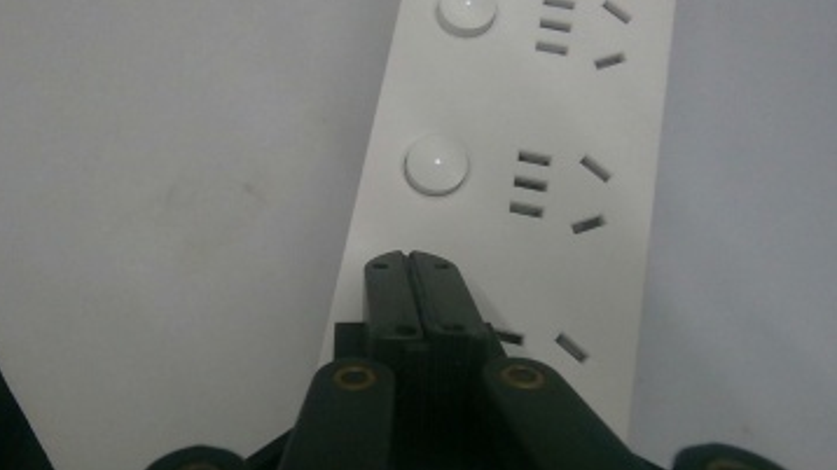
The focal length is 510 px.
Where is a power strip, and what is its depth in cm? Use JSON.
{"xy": [506, 178], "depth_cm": 11.6}
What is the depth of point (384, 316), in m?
0.080
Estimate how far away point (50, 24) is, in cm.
16.2
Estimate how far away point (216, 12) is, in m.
0.162
